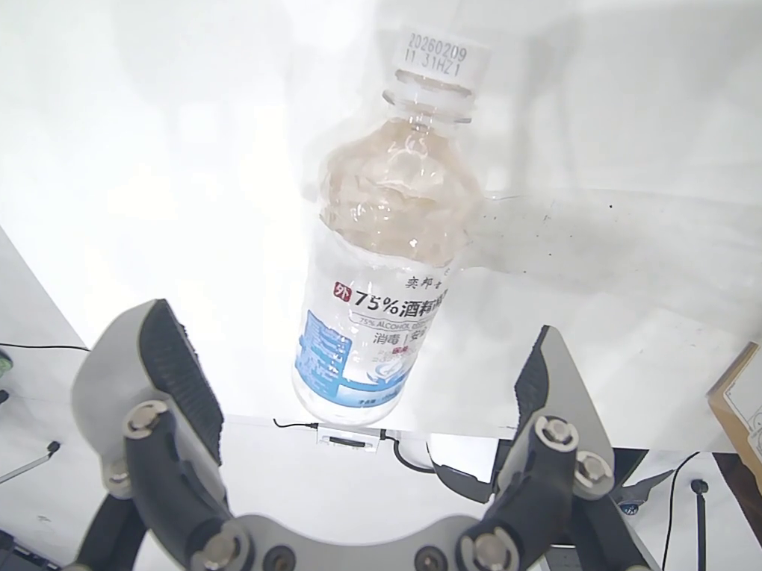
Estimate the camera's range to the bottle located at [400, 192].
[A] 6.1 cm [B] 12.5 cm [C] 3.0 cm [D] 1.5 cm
[B] 12.5 cm

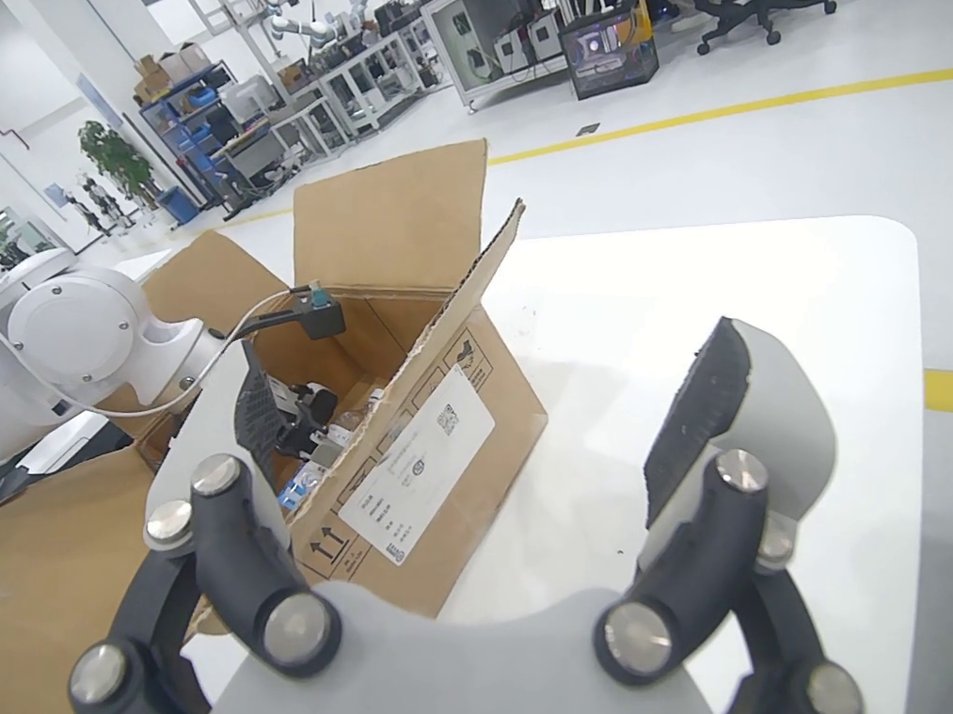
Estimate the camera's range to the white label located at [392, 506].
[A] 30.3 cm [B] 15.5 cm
[A] 30.3 cm

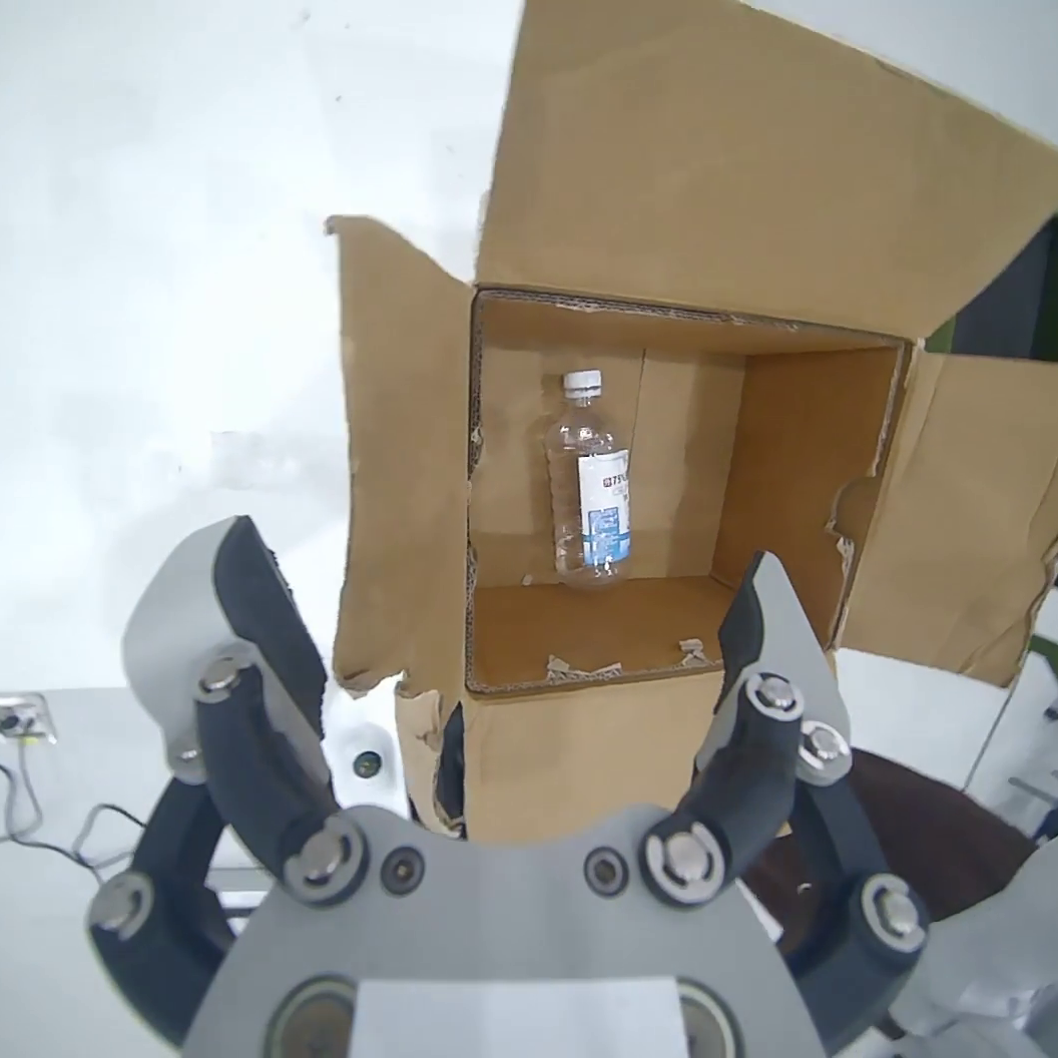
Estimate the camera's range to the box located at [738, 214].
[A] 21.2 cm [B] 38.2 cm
[A] 21.2 cm

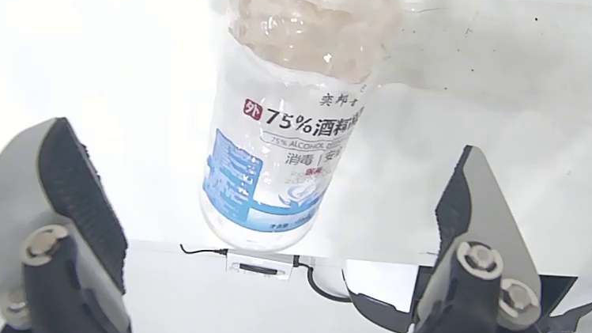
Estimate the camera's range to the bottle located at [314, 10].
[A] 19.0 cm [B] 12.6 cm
[B] 12.6 cm

